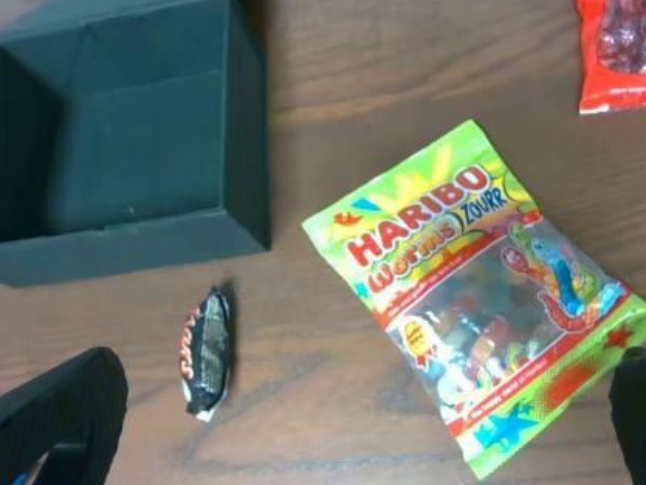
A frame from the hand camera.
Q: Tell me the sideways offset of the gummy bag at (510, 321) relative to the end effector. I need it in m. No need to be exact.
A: right by 0.08 m
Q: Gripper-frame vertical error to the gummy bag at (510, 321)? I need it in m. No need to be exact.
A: down by 0.11 m
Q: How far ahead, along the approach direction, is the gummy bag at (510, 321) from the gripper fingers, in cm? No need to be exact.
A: about 17 cm
